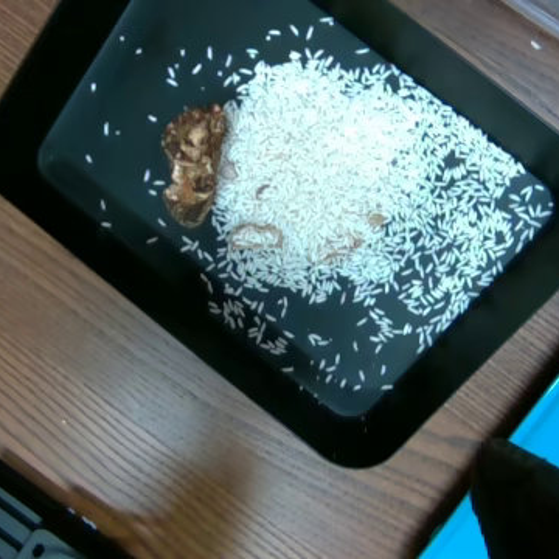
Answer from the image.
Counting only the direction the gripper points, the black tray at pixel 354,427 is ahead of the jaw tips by 15.1 cm.
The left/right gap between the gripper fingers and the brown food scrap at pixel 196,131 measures 1.9 cm left.
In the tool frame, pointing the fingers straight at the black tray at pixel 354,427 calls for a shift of 6.9 cm right and 12.9 cm down.
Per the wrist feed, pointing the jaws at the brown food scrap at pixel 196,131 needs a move up.
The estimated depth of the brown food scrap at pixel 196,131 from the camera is 25.3 cm.
